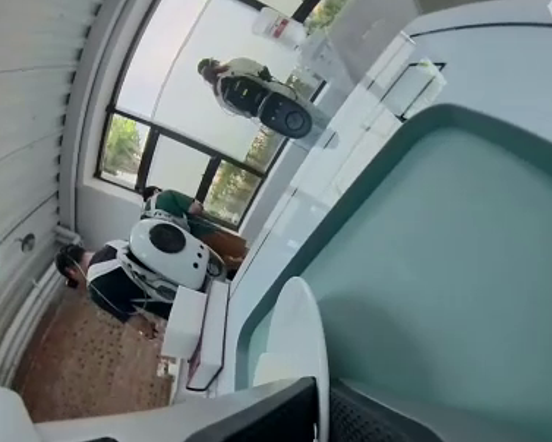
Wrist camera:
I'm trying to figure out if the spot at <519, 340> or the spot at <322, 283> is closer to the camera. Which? the spot at <519, 340>
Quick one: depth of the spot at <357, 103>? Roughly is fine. about 31 cm
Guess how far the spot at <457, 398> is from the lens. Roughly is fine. about 5 cm
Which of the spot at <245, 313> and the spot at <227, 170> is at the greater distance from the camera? the spot at <227, 170>
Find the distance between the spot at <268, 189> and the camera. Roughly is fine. about 287 cm
